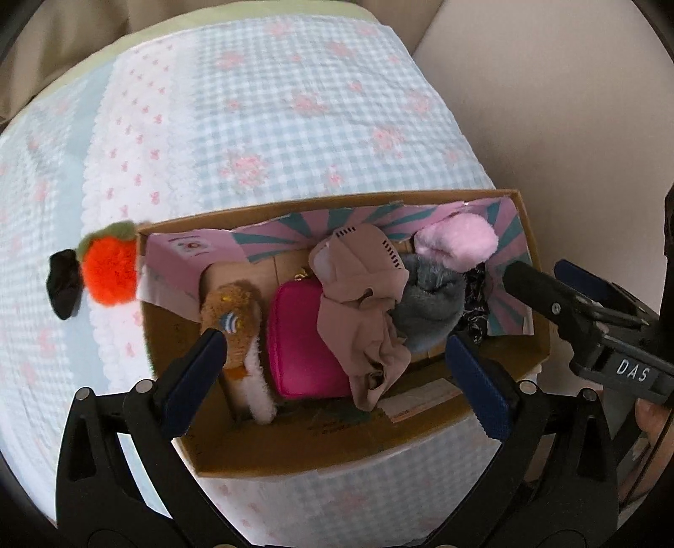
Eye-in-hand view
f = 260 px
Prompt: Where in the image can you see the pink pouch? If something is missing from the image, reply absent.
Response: x=303, y=337

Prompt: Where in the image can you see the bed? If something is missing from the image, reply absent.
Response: x=269, y=126

